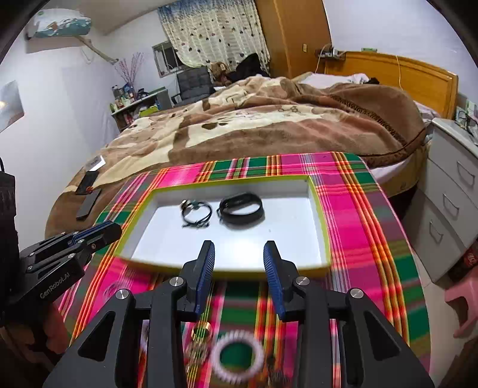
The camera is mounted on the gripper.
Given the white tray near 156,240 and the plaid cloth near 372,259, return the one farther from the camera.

The white tray.

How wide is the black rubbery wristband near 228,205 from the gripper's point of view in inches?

2.7 inches.

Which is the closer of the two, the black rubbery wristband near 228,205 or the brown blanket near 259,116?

The black rubbery wristband.

